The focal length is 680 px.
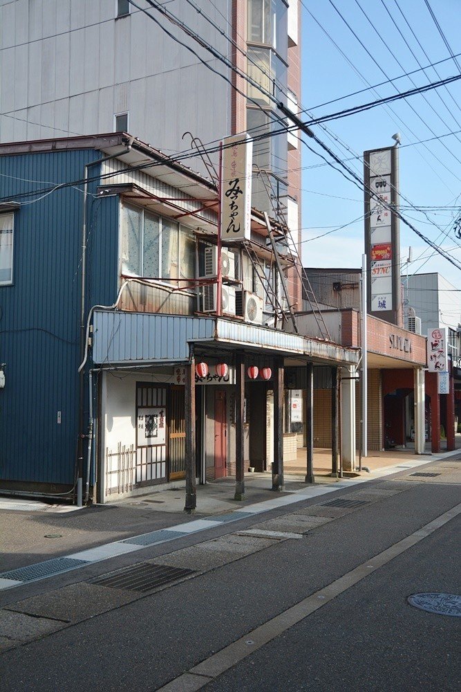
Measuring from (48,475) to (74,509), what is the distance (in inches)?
59.1

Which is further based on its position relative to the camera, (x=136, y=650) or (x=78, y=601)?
(x=78, y=601)

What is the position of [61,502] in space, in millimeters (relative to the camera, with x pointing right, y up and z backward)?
(-3619, -3346, -14547)

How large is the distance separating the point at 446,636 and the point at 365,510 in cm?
815

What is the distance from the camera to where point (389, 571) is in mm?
8789

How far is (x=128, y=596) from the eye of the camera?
771 centimetres

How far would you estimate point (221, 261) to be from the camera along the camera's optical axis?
16.1m

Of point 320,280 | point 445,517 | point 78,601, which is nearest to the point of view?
point 78,601

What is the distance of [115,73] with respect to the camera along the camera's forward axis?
27.0 m

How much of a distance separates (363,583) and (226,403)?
11.6 metres

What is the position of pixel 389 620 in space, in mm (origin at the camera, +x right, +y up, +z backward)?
(1559, -2688, -6676)

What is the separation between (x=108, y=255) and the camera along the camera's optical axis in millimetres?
14680

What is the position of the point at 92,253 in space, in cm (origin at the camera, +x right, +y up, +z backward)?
(-300, 202, -1487)

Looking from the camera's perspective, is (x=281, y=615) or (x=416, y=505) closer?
(x=281, y=615)

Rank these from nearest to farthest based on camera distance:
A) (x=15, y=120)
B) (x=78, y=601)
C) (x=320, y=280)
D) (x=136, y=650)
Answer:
(x=136, y=650) < (x=78, y=601) < (x=15, y=120) < (x=320, y=280)

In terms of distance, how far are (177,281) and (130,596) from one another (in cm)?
962

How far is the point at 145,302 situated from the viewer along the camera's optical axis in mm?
15406

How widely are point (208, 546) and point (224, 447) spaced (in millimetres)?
9144

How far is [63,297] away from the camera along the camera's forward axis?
15.2m

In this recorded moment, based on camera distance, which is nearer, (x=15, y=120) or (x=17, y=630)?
(x=17, y=630)

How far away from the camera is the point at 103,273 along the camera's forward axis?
14695 millimetres

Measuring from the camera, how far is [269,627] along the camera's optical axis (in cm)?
652

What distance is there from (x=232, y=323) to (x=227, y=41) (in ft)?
51.5
